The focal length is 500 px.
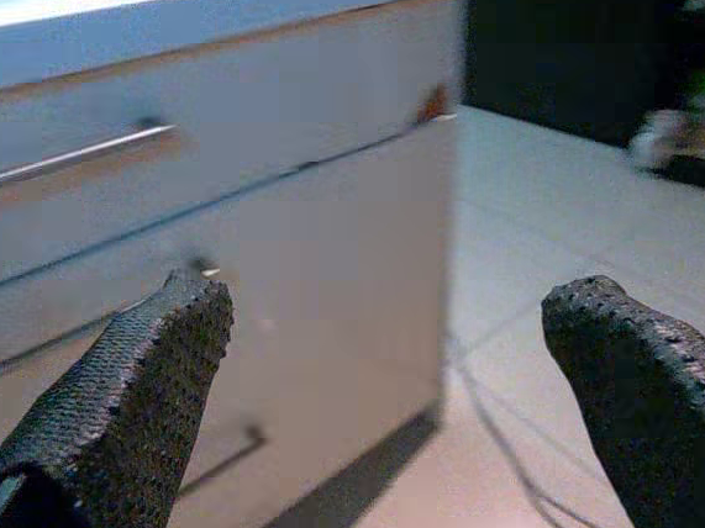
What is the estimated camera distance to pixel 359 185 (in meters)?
0.536

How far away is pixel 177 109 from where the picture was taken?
38.3cm

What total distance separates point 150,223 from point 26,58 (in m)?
0.144

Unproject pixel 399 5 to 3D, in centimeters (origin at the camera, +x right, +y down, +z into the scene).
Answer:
(4.4, -24.3, 46.3)

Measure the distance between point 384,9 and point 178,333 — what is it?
17.89 inches

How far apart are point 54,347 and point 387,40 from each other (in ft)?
1.306

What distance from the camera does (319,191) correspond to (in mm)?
506

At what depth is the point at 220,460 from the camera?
608mm

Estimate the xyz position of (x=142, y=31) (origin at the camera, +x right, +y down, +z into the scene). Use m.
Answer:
(-0.145, -0.161, 0.343)

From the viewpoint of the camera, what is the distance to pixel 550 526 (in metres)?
0.792

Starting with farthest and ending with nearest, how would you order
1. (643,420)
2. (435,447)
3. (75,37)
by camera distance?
(435,447) → (75,37) → (643,420)

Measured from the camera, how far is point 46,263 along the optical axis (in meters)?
0.376

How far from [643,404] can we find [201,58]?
38.7 cm

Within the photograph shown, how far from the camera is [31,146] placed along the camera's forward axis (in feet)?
1.100

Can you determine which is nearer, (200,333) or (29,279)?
(200,333)

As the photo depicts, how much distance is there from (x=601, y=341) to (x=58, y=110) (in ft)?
1.206

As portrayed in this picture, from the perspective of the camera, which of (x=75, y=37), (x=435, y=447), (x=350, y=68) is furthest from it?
(x=435, y=447)

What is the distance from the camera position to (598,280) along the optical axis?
9.1 centimetres

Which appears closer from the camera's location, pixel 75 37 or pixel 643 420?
pixel 643 420

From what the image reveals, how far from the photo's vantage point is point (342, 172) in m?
0.512

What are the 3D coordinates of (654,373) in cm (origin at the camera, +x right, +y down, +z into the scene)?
(4.3, 1.6, 7.1)

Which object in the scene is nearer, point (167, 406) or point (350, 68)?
point (167, 406)

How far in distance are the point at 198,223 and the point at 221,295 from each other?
36.4 centimetres
